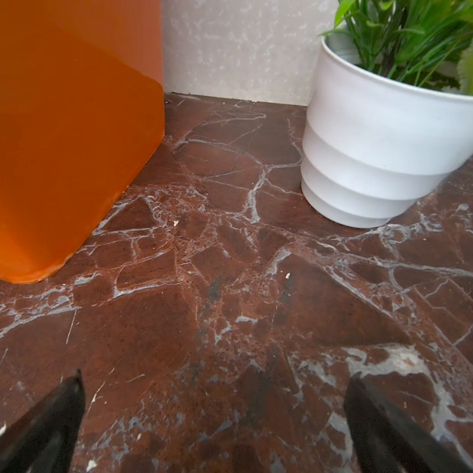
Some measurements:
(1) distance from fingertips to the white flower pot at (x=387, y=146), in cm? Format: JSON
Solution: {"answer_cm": 17.1}
